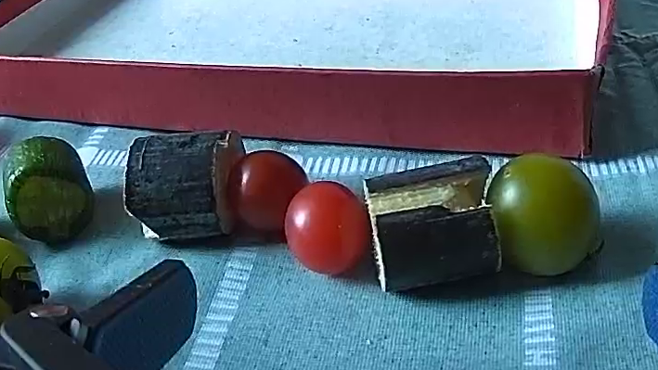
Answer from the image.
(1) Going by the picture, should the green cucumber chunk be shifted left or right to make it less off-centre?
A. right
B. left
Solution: A
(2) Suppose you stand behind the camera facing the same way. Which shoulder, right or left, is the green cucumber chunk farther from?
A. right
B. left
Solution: A
